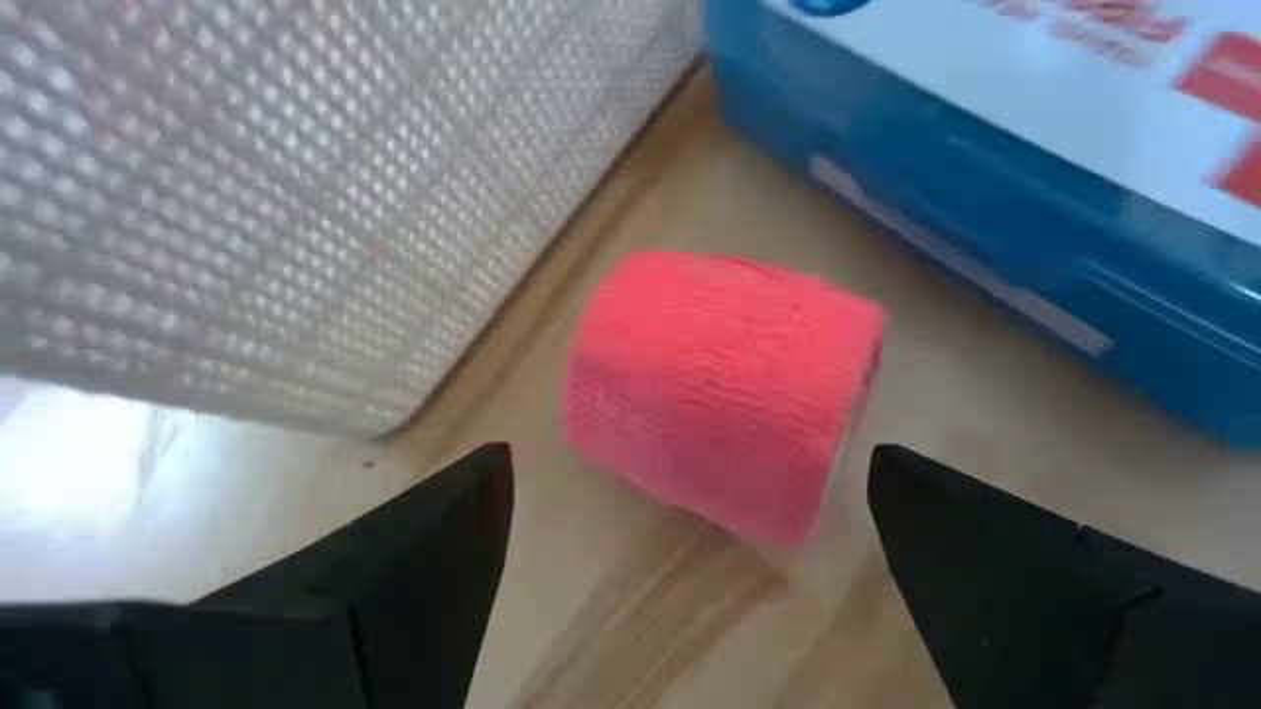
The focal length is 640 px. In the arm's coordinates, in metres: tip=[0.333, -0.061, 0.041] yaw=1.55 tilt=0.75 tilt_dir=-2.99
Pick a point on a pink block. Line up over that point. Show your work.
Pink block: at (720, 390)
Spot straight below the gripper: (696, 474)
Error right in the image ≈ 0.005 m
Error up in the image ≈ 0.012 m
Image right, in the arm's axes = (cos(yaw), sin(yaw)) = (cos(1.55), sin(1.55)) = (0.021, 1.000)
Image up, in the arm's axes = (-sin(yaw), cos(yaw)) = (-1.000, 0.021)
Move = error right × image right + error up × image up = 0.005 × (0.021, 1.000) + 0.012 × (-1.000, 0.021) = (-0.012, 0.005) m
Goal = tip + move = (0.333, -0.061) + (-0.012, 0.005) = (0.321, -0.056) m
Length of the move = √((-0.012)² + 0.005²) = 0.013 m
Already lined up (within 0.02 m)? 0.013 < 0.02, so yes
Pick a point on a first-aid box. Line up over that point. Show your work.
First-aid box: at (1025, 178)
Spot straight below the gripper: (696, 474)
Error right in the image ≈ 0.061 m
Error up in the image ≈ 0.050 m
Image right, in the arm's axes = (cos(yaw), sin(yaw)) = (cos(1.55), sin(1.55)) = (0.021, 1.000)
Image up, in the arm's axes = (-sin(yaw), cos(yaw)) = (-1.000, 0.021)
Move = error right × image right + error up × image up = 0.061 × (0.021, 1.000) + 0.050 × (-1.000, 0.021) = (-0.049, 0.062) m
Goal = tip + move = (0.333, -0.061) + (-0.049, 0.062) = (0.284, 0.001) m
Length of the move = √((-0.049)² + 0.062²) = 0.079 m
Already lined up (within 0.02 m)? 0.079 ≥ 0.02, so no
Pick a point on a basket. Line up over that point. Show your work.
Basket: at (296, 197)
Spot straight below the gripper: (696, 474)
Error right in the image ≈ -0.064 m
Error up in the image ≈ 0.042 m
Image right, in the arm's axes = (cos(yaw), sin(yaw)) = (cos(1.55), sin(1.55)) = (0.021, 1.000)
Image up, in the arm's axes = (-sin(yaw), cos(yaw)) = (-1.000, 0.021)
Move = error right × image right + error up × image up = -0.064 × (0.021, 1.000) + 0.042 × (-1.000, 0.021) = (-0.043, -0.063) m
Goal = tip + move = (0.333, -0.061) + (-0.043, -0.063) = (0.290, -0.124) m
Length of the move = √((-0.043)² + (-0.063)²) = 0.076 m
Already lined up (within 0.02 m)? 0.076 ≥ 0.02, so no
